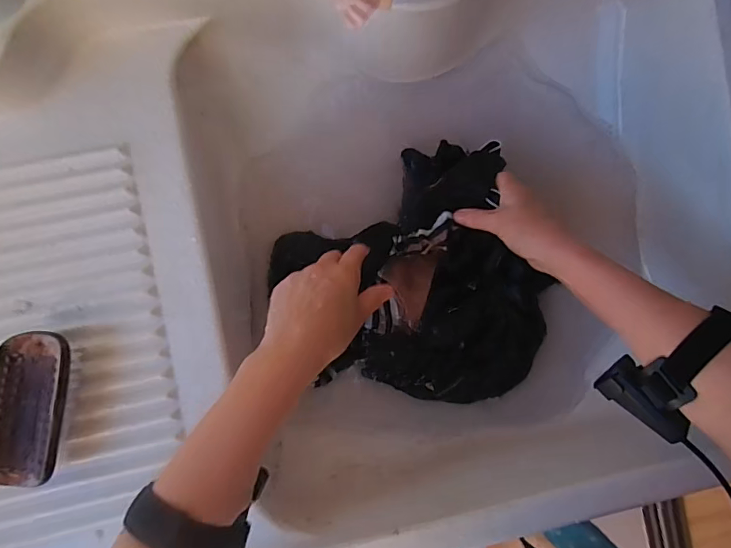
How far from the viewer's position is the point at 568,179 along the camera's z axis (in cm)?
55.8

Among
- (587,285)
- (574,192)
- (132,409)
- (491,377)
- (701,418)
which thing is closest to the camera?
(701,418)

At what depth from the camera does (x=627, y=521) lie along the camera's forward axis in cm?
123.1

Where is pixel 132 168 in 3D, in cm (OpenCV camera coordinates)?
(-21.4, -9.8, 43.9)

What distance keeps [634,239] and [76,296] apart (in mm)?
605

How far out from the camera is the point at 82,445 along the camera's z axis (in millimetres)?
420

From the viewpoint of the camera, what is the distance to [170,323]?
430mm

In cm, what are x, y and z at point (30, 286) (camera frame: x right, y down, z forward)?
(-29.9, 1.2, 43.7)

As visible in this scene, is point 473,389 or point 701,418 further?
point 473,389

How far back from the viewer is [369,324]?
20.77 inches

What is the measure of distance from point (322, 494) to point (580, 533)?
33.2cm

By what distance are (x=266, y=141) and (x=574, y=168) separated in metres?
0.383

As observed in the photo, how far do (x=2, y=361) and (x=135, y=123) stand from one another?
0.231 meters

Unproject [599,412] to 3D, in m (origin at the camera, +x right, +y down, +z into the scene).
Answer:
(0.244, 0.145, 0.441)

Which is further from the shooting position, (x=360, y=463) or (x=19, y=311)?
(x=360, y=463)

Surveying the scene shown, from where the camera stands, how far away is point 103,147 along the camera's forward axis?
1.434ft

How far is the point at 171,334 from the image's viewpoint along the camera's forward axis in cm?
43.0

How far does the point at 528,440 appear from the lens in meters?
0.469

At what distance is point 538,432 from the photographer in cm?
46.6

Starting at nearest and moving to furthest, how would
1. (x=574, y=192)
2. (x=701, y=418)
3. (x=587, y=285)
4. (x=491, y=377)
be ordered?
(x=701, y=418) → (x=587, y=285) → (x=491, y=377) → (x=574, y=192)

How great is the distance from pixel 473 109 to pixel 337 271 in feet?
1.005

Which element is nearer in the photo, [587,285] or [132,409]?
[587,285]

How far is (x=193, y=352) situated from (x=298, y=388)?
0.156m
